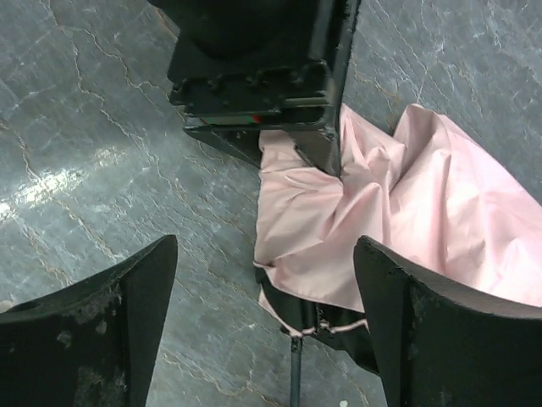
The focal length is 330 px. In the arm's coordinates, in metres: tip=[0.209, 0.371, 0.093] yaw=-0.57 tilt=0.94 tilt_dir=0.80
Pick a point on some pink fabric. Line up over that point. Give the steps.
Pink fabric: at (424, 191)
Spot straight below the gripper: (232, 234)
Gap right in the image ≈ 0.103 m
Gap up in the image ≈ 0.026 m
Image right, in the arm's axes = (cos(yaw), sin(yaw)) = (cos(-0.57), sin(-0.57)) = (0.842, -0.540)
Image up, in the arm's axes = (-sin(yaw), cos(yaw)) = (0.540, 0.842)
Move = gap right × image right + gap up × image up = 0.103 × (0.842, -0.540) + 0.026 × (0.540, 0.842) = (0.101, -0.034) m
Target = tip + move = (0.209, 0.371) + (0.101, -0.034) = (0.310, 0.337) m
Length of the move = √(0.101² + (-0.034)²) = 0.107 m
Already lined up (within 0.02 m)? 0.107 ≥ 0.02, so no
